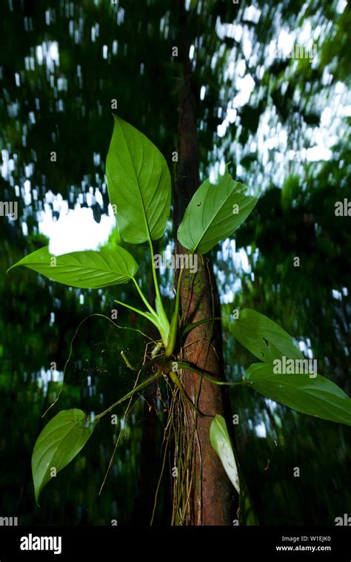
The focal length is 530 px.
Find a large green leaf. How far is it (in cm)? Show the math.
Location: (84, 266)
Opposite edges: (9, 268), (137, 269)
Size in the image = √((137 - 9)² + (269 - 268)²) = 128 px
Actual size ≈ 17.6 cm
Distance from the camera = focal length · actual size / size in the image = 530 · 17.6 / 128 = 72.9 cm
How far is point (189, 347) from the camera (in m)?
0.757
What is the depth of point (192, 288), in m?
0.799
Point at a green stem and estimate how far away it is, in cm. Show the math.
Location: (159, 301)
Opposite edges: (149, 238), (166, 345)
Size in the image = √((166 - 149)² + (345 - 238)²) = 108 px
Actual size ≈ 15.4 cm
Distance from the camera = focal length · actual size / size in the image = 530 · 15.4 / 108 = 75.6 cm
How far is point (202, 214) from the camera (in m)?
0.743
